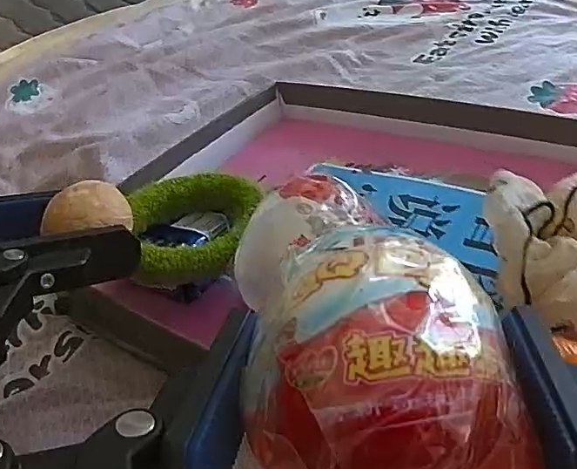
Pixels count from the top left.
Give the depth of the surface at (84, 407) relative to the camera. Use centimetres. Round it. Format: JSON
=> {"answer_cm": 21}
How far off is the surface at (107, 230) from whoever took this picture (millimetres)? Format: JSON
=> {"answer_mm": 176}
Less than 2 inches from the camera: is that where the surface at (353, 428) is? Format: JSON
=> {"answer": false}
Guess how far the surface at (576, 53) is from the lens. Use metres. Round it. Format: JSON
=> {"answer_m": 0.43}
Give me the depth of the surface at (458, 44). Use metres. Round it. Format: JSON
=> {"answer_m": 0.48}
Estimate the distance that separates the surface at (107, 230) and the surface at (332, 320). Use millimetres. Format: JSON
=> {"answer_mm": 109}
